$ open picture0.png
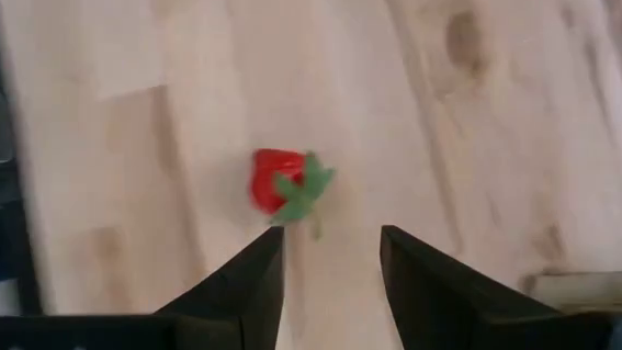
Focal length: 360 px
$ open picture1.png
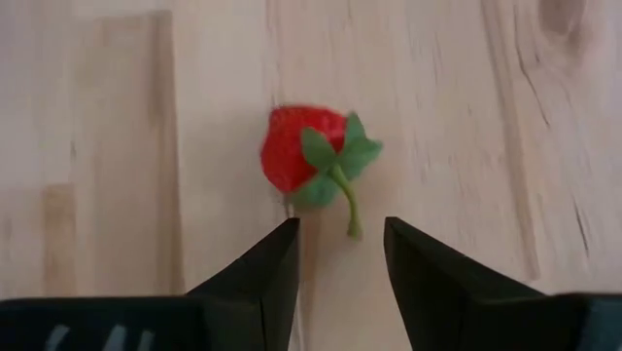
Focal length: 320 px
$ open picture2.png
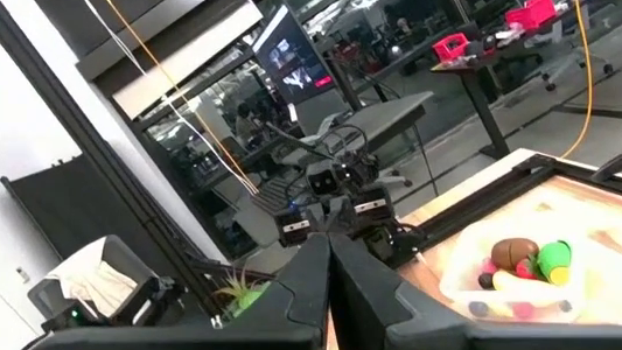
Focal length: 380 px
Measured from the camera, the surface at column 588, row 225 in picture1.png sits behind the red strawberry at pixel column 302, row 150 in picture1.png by 2.2 cm.
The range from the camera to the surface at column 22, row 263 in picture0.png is 19.3 cm.
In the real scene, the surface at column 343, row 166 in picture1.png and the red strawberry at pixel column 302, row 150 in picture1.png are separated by 1.5 cm, point to point.
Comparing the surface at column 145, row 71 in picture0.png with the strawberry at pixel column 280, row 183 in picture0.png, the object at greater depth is the surface at column 145, row 71 in picture0.png.
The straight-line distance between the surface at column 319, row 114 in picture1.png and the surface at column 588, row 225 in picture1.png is 10.5 cm.
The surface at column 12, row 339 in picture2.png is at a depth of 238.0 cm.
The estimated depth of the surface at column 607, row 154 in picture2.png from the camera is 210.3 cm.
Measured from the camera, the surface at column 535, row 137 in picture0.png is 17.0 cm away.
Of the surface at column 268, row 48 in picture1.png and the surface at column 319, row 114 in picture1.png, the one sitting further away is the surface at column 268, row 48 in picture1.png.
